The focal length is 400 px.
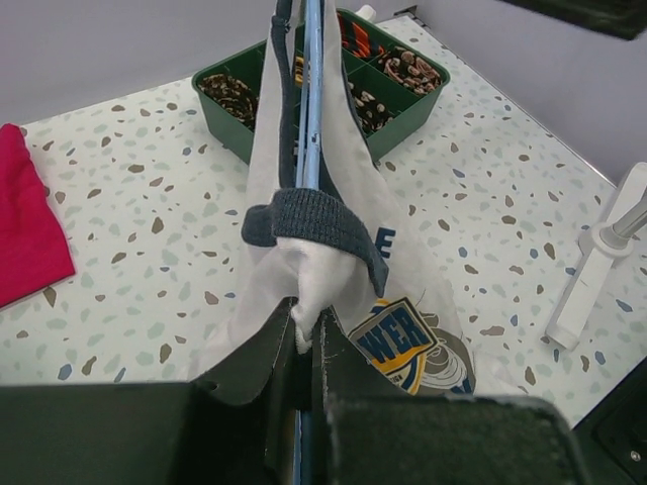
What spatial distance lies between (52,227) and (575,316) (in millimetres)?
630

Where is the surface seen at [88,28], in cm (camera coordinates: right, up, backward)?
(-33.2, 29.8, -53.6)

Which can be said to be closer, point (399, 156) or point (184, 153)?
point (184, 153)

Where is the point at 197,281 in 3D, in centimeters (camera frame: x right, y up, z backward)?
(-15.4, -4.1, -45.7)

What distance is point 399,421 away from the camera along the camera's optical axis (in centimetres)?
3.2

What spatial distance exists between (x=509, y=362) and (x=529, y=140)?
386 mm

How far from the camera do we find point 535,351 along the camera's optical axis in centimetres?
45.4

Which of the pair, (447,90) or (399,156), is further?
(447,90)

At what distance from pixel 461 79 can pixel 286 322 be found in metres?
0.73

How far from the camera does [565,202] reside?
581 millimetres

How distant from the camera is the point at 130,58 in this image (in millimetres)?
596

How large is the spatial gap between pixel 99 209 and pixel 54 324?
0.498ft

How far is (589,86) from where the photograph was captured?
62.6cm

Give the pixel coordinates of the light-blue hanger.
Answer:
(312, 102)

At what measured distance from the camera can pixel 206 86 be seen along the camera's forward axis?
0.53m

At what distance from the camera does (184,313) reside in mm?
435

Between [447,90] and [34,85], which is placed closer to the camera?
[34,85]

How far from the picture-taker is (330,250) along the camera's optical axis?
0.12 m
